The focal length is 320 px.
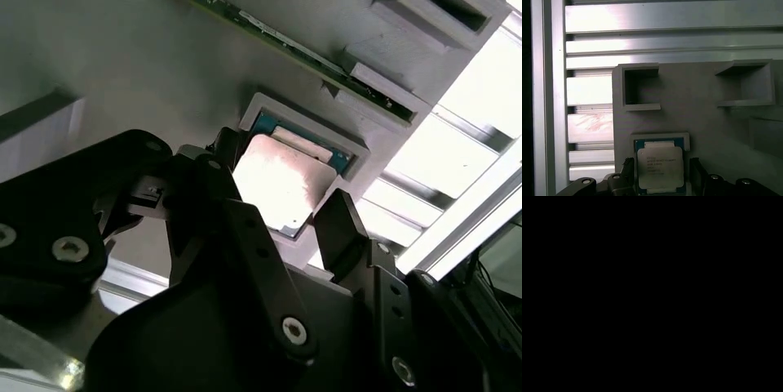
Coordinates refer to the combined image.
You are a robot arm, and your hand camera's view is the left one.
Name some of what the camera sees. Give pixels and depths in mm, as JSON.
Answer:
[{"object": "cpu", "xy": [281, 183], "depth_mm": 149}]

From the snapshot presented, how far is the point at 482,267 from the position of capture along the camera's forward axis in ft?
3.61

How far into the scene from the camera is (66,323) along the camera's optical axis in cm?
6.1

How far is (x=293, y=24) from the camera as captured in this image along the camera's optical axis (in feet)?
0.42

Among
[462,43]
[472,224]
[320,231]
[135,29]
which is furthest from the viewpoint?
[472,224]

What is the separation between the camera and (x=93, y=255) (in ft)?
0.22

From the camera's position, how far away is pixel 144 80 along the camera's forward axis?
14.1 centimetres

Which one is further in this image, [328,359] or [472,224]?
[472,224]

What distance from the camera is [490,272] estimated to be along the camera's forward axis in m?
1.15

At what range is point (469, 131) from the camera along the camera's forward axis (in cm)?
15.7

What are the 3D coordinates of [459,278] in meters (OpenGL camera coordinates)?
(0.578, -0.245, -0.926)

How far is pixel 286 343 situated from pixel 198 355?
0.055 feet

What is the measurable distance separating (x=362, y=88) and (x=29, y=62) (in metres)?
0.14

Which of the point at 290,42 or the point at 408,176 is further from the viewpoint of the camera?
the point at 408,176

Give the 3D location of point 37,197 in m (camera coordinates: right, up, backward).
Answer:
(-0.051, -0.001, -0.073)

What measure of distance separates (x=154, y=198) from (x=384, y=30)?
0.11m

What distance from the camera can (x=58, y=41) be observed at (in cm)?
13.3

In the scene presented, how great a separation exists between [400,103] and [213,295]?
0.331ft
